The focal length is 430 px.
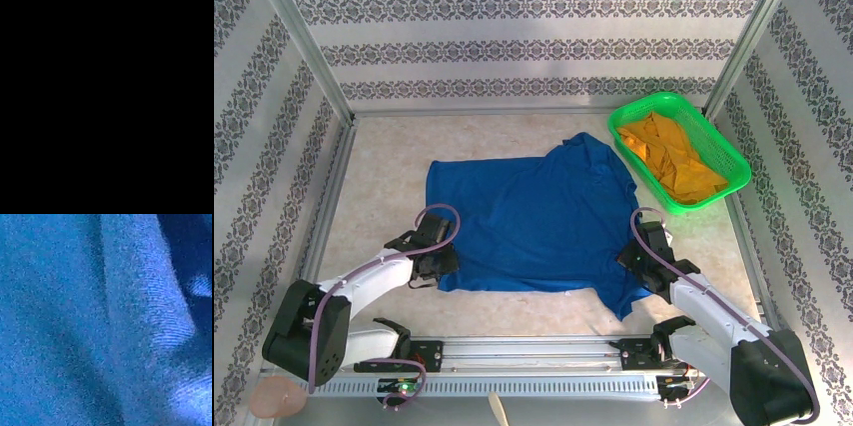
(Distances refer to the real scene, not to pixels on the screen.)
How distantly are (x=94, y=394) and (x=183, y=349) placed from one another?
3.6 centimetres

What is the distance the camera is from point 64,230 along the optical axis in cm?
12.5

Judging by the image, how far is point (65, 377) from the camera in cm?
12.3

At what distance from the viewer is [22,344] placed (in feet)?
0.434

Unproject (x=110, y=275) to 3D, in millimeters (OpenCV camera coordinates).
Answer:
(1, -10, 106)

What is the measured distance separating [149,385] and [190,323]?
16 millimetres

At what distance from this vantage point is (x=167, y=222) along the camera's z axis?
105mm

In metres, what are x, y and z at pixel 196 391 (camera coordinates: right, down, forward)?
(0.018, 0.015, 0.086)

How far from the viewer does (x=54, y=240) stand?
0.418ft

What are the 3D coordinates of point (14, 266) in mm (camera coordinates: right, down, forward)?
(-26, -15, 136)

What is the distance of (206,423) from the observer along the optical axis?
0.277ft

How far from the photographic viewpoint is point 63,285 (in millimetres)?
126

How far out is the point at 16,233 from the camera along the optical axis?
13.6 centimetres

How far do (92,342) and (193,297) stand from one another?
33 mm

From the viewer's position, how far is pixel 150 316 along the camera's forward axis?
95 millimetres

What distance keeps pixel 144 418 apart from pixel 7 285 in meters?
0.066

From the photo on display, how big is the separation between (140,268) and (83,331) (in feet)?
0.097
